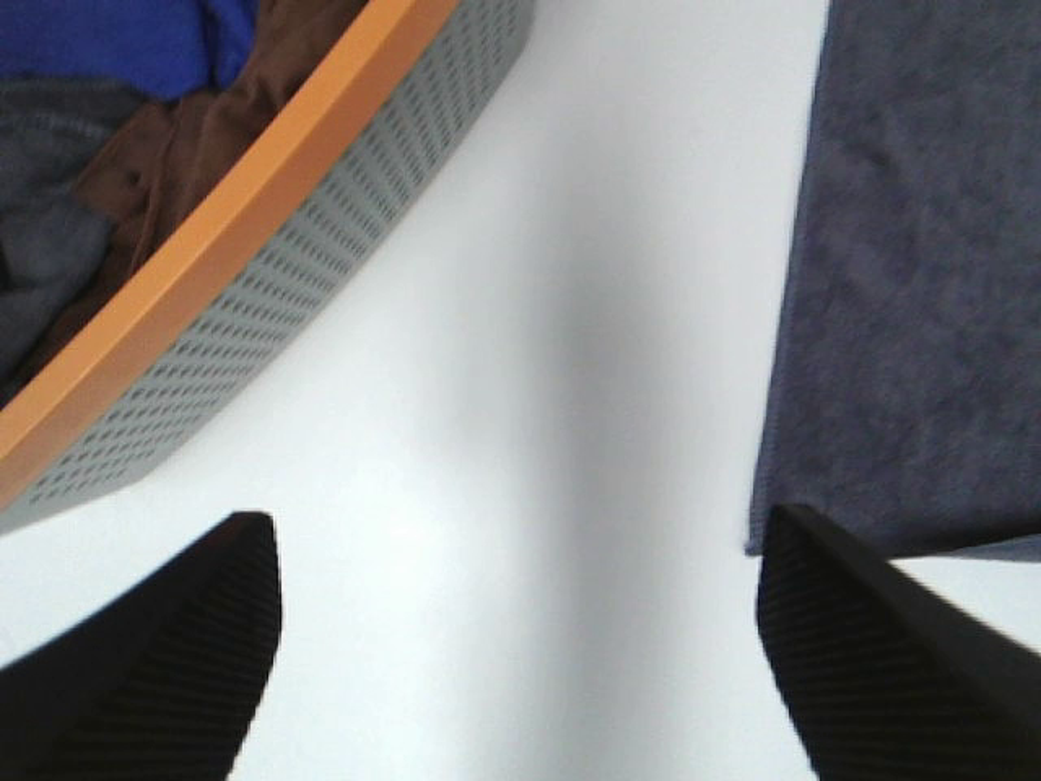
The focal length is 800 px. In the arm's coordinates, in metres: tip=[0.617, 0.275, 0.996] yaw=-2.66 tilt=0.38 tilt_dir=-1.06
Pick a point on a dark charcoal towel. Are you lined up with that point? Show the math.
Dark charcoal towel: pixel (905, 431)
Spot straight below the gripper: (511, 426)
Error right in the image ≈ 0.189 m
Error up in the image ≈ 0.002 m
Image right, in the arm's axes = (cos(yaw), sin(yaw)) = (cos(-2.66), sin(-2.66)) = (-0.886, -0.463)
Image up, in the arm's axes = (-sin(yaw), cos(yaw)) = (0.463, -0.886)
Move = error right × image right + error up × image up = 0.189 × (-0.886, -0.463) + 0.002 × (0.463, -0.886) = (-0.167, -0.089) m
New position = tip + move = (0.617, 0.275) + (-0.167, -0.089) = (0.450, 0.186) m
Length of the move = √((-0.167)² + (-0.089)²) = 0.189 m
Lined up (within 0.02 m)? 0.189 ≥ 0.02, so no
